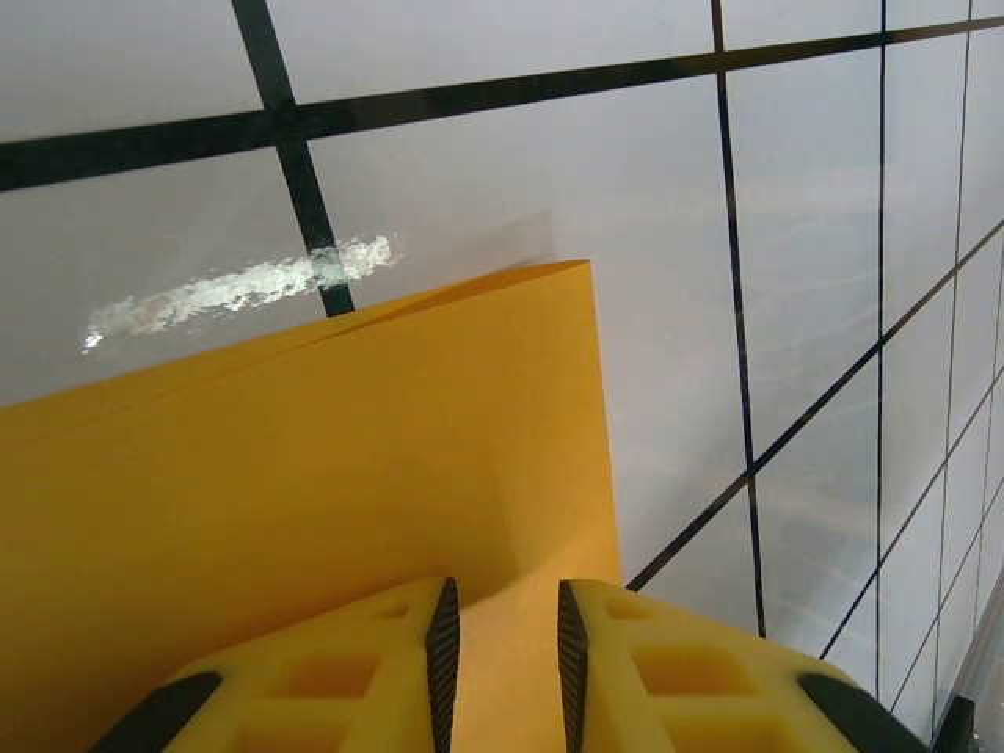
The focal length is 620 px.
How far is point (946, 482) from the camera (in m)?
0.324
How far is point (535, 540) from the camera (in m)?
0.105
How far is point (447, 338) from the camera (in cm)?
8.6
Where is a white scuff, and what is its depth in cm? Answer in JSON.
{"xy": [262, 283], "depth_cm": 7.2}
